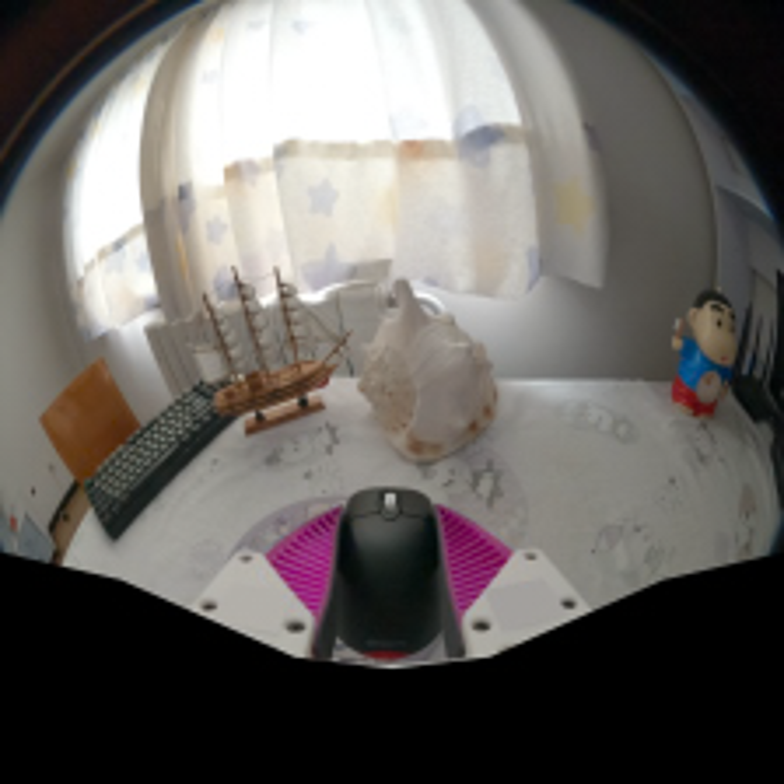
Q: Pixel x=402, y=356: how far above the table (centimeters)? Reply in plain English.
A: It's 10.6 cm up.
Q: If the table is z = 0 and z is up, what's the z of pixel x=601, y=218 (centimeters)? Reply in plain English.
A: It's 28.3 cm up.
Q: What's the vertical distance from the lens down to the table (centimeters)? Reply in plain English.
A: It's 27.5 cm up.
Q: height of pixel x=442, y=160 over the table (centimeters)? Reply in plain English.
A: Its height is 36.7 cm.
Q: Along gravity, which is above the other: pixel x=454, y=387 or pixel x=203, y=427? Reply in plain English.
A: It's pixel x=454, y=387.
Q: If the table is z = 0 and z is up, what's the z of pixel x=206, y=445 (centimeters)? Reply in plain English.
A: It's 0.0 cm up.
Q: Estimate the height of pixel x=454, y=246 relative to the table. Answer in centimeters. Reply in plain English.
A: Its height is 19.5 cm.
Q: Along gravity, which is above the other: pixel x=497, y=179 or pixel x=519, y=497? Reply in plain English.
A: It's pixel x=497, y=179.
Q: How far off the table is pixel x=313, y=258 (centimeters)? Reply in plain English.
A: Its height is 18.8 cm.
